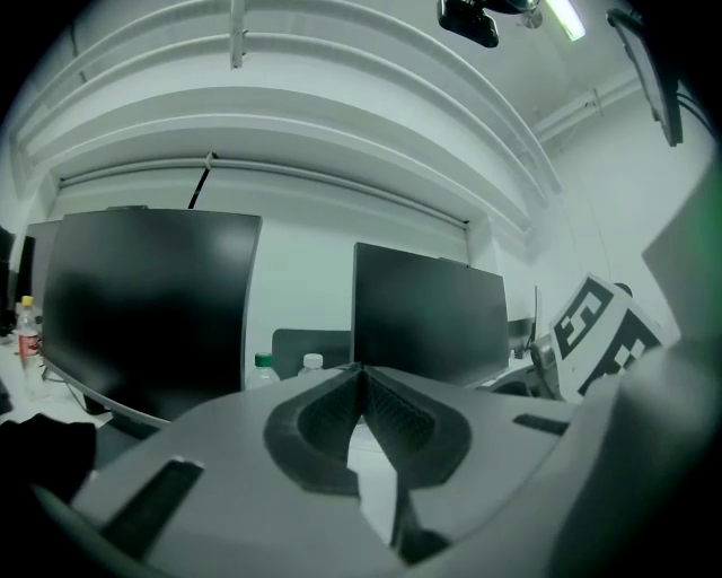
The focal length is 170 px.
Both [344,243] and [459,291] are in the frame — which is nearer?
[459,291]

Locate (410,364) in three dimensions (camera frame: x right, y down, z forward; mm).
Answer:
(89, 141, 288)

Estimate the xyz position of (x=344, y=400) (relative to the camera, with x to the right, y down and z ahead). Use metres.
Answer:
(-0.009, 0.064, 0.085)

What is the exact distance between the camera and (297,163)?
70.0cm

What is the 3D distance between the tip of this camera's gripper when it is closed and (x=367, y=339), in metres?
0.162

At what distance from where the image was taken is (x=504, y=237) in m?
1.143

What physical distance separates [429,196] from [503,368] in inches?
38.30

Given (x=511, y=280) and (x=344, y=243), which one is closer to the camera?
(x=344, y=243)

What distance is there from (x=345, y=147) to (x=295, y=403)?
884 mm

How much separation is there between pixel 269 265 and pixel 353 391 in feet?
2.208

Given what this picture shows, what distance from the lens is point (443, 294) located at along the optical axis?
34.8 centimetres

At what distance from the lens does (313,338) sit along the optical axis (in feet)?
1.370

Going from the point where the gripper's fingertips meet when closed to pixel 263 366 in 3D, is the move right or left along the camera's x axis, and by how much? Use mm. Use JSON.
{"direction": "left", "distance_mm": 175}

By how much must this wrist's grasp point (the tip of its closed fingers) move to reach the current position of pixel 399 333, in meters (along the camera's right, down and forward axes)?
(0.061, 0.030, 0.181)

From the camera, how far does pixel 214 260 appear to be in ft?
0.579

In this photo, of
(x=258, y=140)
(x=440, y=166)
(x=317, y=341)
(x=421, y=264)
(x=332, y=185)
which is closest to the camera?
(x=421, y=264)

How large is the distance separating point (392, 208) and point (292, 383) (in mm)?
1014

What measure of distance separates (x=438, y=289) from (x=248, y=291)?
1.122ft

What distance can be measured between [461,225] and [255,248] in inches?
54.21

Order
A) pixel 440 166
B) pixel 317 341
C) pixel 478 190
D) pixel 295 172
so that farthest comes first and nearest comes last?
pixel 478 190 > pixel 440 166 > pixel 295 172 > pixel 317 341

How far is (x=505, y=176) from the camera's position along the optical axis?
1183mm

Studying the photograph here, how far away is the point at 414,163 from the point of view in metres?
0.780

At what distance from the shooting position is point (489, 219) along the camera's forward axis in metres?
1.023

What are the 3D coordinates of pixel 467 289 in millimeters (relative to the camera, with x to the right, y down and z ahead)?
(265, 7, 384)

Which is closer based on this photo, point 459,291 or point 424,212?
point 459,291

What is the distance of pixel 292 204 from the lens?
0.711m

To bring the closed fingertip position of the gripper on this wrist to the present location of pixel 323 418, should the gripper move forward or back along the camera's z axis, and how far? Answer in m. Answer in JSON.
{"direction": "back", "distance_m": 0.042}
